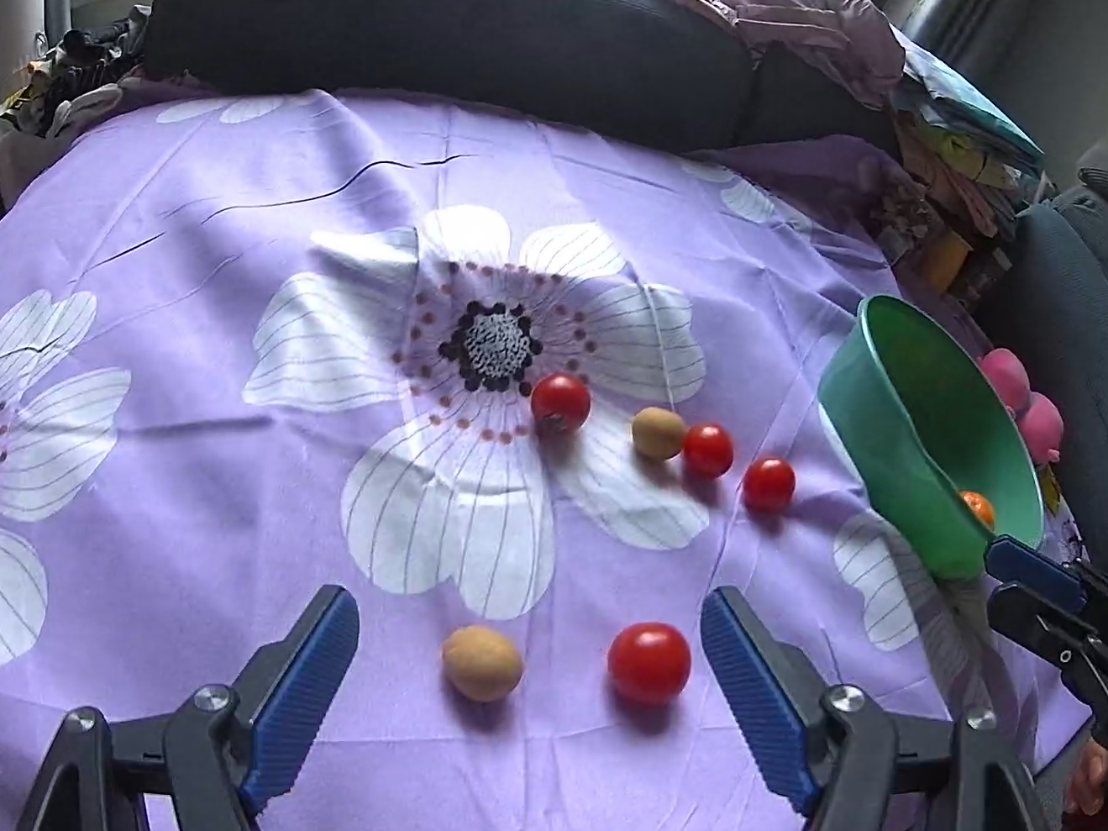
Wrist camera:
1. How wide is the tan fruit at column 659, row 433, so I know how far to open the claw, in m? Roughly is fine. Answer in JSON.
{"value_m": 0.03}
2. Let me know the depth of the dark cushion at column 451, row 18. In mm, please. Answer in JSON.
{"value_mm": 395}
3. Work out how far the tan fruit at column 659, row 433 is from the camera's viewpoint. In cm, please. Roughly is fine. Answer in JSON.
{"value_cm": 24}
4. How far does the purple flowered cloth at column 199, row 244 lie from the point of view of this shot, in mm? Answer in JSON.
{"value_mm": 234}
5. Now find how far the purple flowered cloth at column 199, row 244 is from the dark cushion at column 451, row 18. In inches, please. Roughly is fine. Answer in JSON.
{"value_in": 16}
